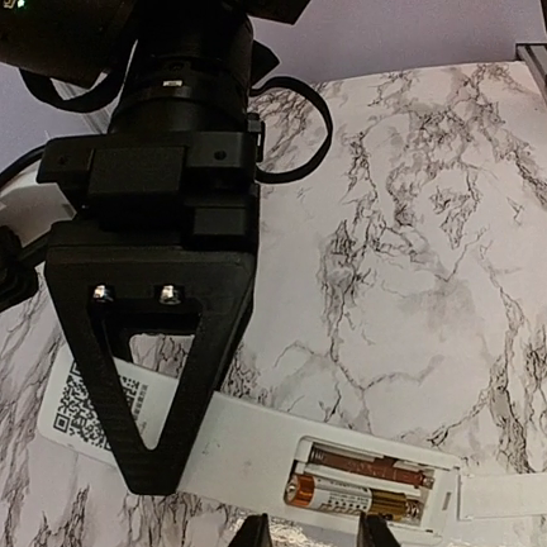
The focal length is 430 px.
Between the code label seen at 86,410 and the batteries seen at 355,495, the one closer to the gripper's fingertips is the batteries.
The remote control seen at 245,442, compared to the code label seen at 86,410, appears on the right side in the image.
